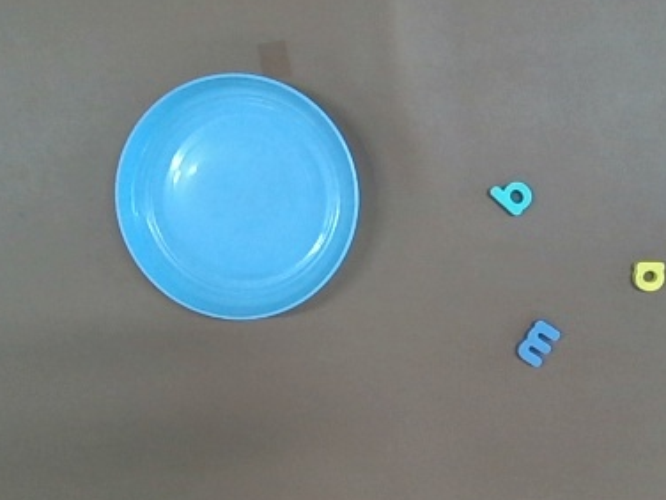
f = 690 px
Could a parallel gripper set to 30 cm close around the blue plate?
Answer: Yes.
